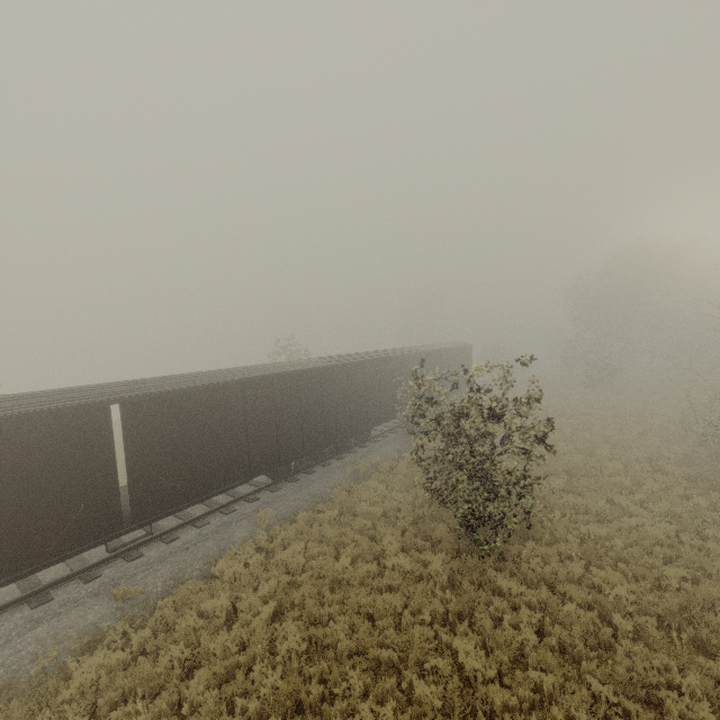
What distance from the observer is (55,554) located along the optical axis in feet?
27.8

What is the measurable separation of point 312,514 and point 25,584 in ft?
25.8

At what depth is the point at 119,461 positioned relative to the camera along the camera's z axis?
20.8 meters

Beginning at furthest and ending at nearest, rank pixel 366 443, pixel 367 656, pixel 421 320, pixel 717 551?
pixel 421 320 → pixel 366 443 → pixel 717 551 → pixel 367 656

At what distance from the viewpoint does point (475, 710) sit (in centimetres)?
628

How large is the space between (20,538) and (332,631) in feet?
23.7

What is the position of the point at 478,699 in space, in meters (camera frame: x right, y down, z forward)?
(2.07, 5.92, 6.29)

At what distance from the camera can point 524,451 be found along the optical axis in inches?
350

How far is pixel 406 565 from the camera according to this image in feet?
31.3

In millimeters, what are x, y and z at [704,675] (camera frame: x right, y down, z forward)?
(6001, 5492, 6266)

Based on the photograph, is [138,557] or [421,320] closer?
[138,557]

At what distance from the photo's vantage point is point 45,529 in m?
8.34

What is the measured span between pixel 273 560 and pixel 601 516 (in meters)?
10.6

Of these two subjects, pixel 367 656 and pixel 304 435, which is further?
pixel 304 435

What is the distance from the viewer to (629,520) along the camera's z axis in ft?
36.4

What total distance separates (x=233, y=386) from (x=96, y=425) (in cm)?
406

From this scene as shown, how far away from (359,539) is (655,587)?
24.9ft

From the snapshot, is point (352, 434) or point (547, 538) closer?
point (547, 538)

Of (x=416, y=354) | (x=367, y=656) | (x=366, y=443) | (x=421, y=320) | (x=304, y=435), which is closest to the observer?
(x=367, y=656)
